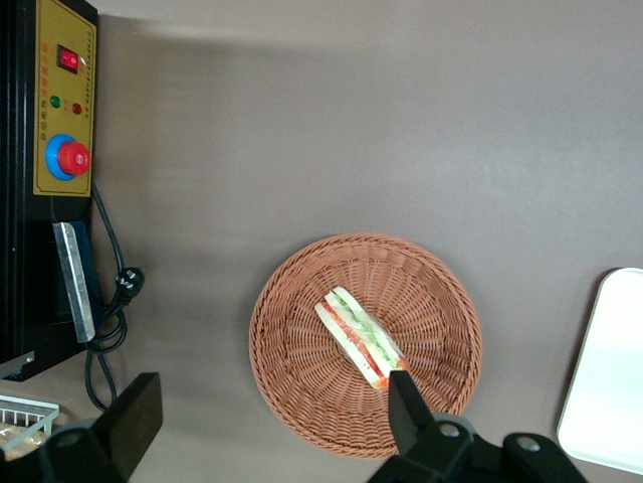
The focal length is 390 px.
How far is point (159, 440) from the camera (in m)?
0.595
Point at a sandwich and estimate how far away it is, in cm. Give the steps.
Position in the image: (358, 336)
Edges: (343, 351), (379, 323)
Apparent span = √((379 - 343)² + (351 - 323)²) = 46 px
Real span ≈ 5.3 cm
Distance = focal length · real span / apparent span = 390 · 5.3 / 46 = 44.9 cm
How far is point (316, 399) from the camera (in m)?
0.544
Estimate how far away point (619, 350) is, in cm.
50.5
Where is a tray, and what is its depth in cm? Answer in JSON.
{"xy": [611, 373], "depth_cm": 50.9}
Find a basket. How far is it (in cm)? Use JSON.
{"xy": [290, 391], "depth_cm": 53.3}
